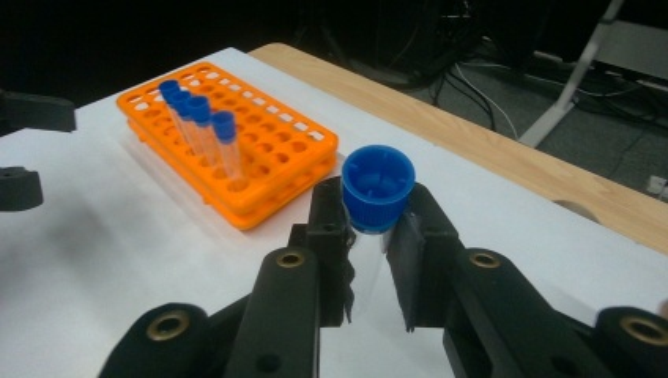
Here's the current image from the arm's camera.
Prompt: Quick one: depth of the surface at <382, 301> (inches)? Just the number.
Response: 10.3

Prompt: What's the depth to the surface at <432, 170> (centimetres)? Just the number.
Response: 36.0

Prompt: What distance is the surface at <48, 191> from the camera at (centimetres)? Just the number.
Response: 34.9

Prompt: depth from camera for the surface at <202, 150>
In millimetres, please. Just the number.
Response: 300

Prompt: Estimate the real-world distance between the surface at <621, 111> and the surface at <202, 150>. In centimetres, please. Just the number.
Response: 183.8

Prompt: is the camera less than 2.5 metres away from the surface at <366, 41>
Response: Yes.

